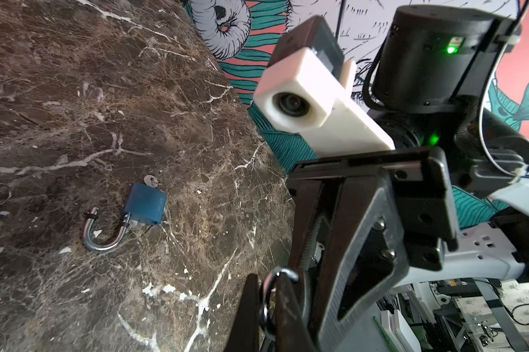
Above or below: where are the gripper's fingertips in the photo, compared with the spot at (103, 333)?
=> above
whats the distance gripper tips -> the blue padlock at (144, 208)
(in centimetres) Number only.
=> 22.7
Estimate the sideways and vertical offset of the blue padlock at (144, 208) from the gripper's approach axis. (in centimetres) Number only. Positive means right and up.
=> [-14.6, -8.1]
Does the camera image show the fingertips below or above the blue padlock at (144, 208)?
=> below
